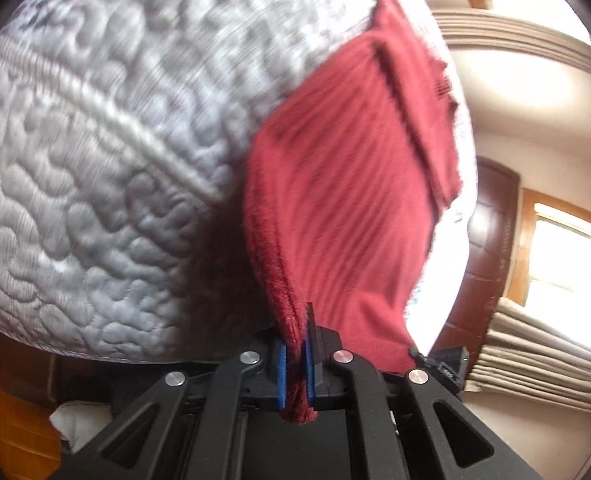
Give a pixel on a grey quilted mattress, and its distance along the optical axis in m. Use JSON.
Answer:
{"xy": [96, 156], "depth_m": 0.081}

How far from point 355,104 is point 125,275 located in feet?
0.713

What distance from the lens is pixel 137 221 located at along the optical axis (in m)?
0.109

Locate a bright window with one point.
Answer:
(563, 262)

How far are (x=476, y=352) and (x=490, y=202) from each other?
1.018 meters

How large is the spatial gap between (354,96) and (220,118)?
12.8 centimetres

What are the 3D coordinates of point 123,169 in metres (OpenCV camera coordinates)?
(-0.085, -0.036, 0.094)

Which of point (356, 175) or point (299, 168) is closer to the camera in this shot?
point (299, 168)

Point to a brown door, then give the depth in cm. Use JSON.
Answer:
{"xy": [489, 247], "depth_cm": 121.4}

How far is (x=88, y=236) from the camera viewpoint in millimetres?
90

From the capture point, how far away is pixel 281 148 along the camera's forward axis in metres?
0.154

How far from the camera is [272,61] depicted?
128 millimetres

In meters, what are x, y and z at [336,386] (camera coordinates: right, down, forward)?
(0.013, 0.048, 0.068)

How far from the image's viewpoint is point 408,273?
1.300ft

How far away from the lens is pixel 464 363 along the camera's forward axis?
1.147 ft

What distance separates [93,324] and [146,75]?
0.473 ft

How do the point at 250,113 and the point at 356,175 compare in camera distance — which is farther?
the point at 356,175

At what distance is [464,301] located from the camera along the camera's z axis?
1200mm

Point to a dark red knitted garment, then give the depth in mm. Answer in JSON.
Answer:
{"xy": [358, 183], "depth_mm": 214}

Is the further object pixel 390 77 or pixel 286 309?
pixel 390 77

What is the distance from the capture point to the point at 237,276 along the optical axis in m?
0.174
